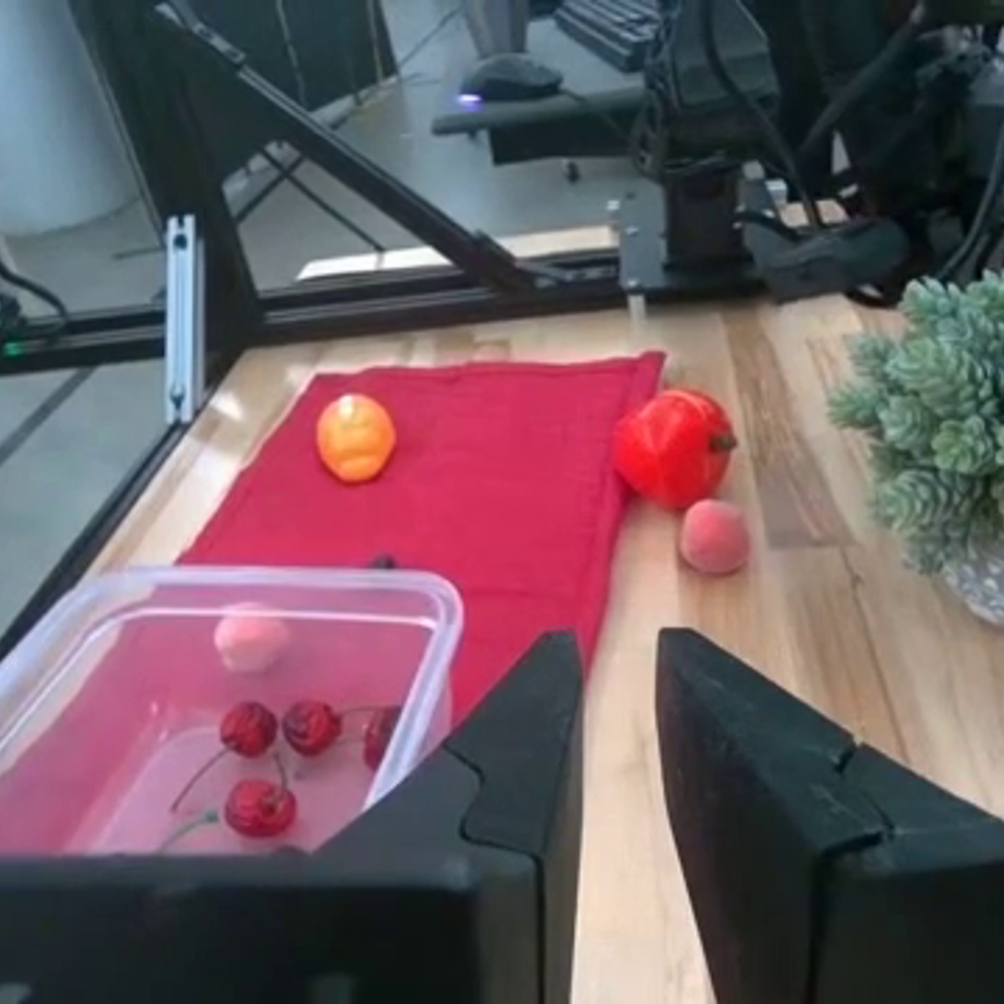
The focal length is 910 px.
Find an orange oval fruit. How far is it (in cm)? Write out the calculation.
Position in the image: (358, 436)
Endpoints: (325, 407), (384, 467)
Span in the image = sqrt((384 - 325)^2 + (467 - 407)^2) = 84 px
Actual span: about 4.9 cm
Distance = focal length * actual span / span in the image = 910 * 4.9 / 84 = 53.1 cm
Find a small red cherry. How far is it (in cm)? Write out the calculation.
Position in the image: (260, 804)
Endpoints: (227, 798), (293, 820)
Span in the image = sqrt((293 - 227)^2 + (820 - 798)^2) = 70 px
Actual span: about 2.5 cm
Distance = focal length * actual span / span in the image = 910 * 2.5 / 70 = 32.5 cm
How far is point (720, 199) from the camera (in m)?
0.622
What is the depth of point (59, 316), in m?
0.771
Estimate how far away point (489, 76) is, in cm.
99.6
